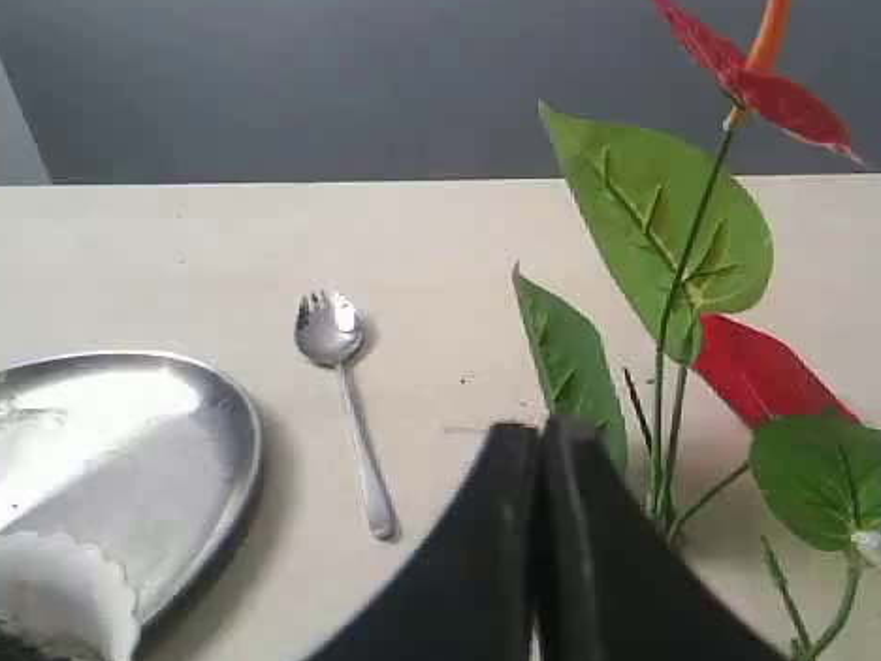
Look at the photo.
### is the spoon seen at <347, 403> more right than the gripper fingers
no

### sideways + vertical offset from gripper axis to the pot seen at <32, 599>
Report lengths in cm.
left 15.6 and down 13.2

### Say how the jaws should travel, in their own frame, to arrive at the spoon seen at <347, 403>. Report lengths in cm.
left 9.9, down 17.5 and forward 32.1

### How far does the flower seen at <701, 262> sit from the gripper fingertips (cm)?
21.7

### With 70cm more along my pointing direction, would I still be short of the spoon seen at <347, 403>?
no

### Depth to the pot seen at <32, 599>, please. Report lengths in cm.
28.8

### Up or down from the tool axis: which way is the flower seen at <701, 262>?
down

